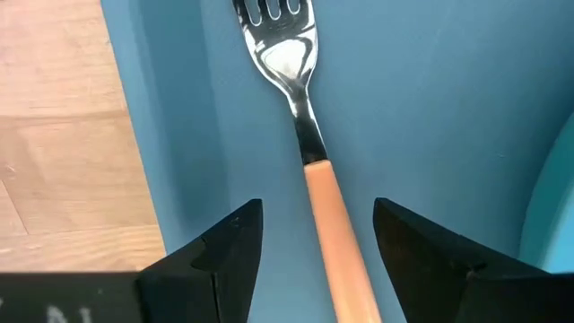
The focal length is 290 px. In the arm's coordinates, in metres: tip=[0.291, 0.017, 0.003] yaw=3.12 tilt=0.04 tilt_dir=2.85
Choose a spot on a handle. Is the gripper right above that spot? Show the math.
Handle: at (334, 234)
Where the gripper would land: (316, 215)
Gap right in the picture ≈ 0.005 m
Gap up in the picture ≈ -0.005 m
Picture right, in the arm's axes = (cos(yaw), sin(yaw)) = (cos(3.12), sin(3.12)) = (-1.000, 0.022)
Picture up, in the arm's axes = (-sin(yaw), cos(yaw)) = (-0.022, -1.000)
Move = gap right * picture right + gap up * picture up = 0.005 * (-1.000, 0.022) + (-0.005) * (-0.022, -1.000) = (-0.005, 0.005) m
Target = tip + move = (0.291, 0.017) + (-0.005, 0.005) = (0.286, 0.022) m
Distance to move = sqrt((-0.005)^2 + 0.005^2) = 0.007 m
Lined up (within 0.02 m)? 0.007 < 0.02, so yes
